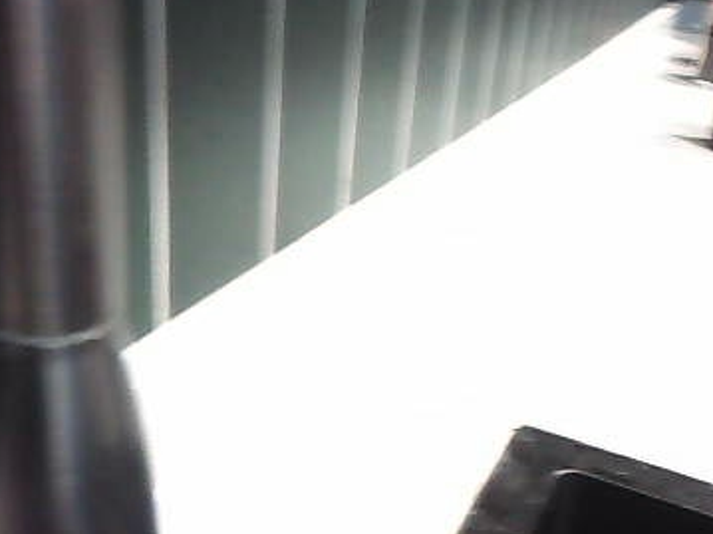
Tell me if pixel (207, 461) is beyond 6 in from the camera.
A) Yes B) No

A)

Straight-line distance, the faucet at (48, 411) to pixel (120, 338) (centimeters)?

1.8 cm

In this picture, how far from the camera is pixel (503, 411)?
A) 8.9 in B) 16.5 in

B)

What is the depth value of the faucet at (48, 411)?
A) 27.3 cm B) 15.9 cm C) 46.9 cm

B)

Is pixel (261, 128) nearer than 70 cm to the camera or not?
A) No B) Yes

B)

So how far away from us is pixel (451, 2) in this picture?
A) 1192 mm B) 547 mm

B)

